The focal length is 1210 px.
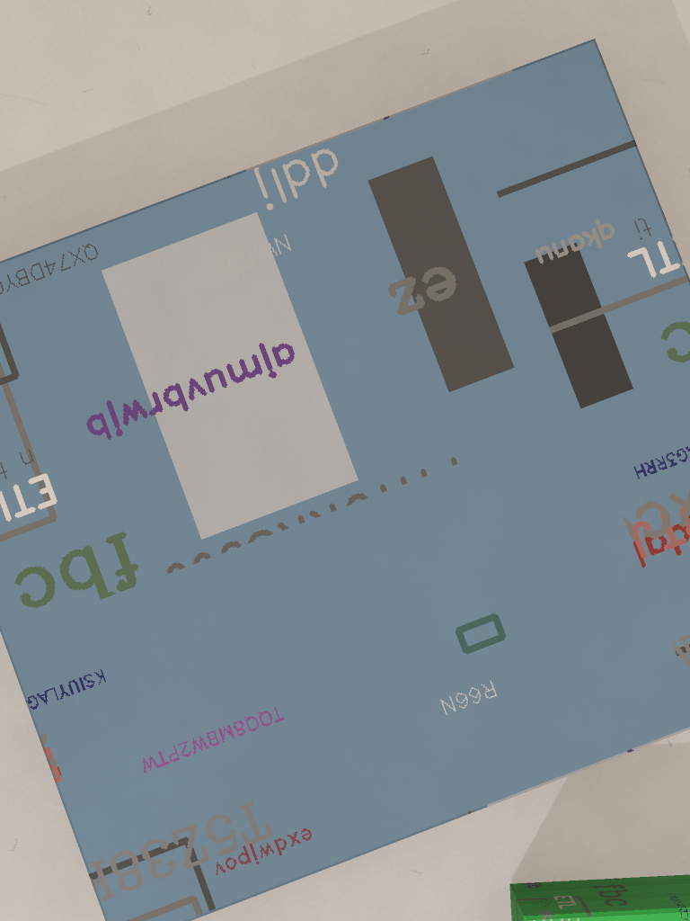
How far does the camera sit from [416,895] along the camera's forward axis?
1.068 ft

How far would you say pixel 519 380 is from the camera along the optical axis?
0.306 meters

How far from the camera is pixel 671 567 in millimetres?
304

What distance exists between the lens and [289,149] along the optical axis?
1.098ft

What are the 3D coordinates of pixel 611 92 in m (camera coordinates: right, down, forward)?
(0.068, -0.094, 0.310)

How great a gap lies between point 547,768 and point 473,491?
0.233ft

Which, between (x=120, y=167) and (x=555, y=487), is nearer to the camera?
(x=555, y=487)

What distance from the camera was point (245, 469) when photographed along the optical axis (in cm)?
30.6

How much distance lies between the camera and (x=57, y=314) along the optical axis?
0.307 m

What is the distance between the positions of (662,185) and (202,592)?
16.7 cm

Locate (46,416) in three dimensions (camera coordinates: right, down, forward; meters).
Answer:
(-0.075, -0.011, 0.306)

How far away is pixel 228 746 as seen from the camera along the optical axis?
30.2cm

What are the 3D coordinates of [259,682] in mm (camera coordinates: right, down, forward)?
(-21, 55, 303)

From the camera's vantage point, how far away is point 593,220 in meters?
0.308

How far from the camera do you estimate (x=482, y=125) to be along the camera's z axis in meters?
0.309

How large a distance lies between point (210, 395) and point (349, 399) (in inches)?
1.38

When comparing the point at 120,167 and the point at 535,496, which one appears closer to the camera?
the point at 535,496

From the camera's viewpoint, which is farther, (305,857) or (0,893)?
(0,893)

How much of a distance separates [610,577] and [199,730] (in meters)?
0.109

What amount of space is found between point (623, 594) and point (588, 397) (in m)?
0.050
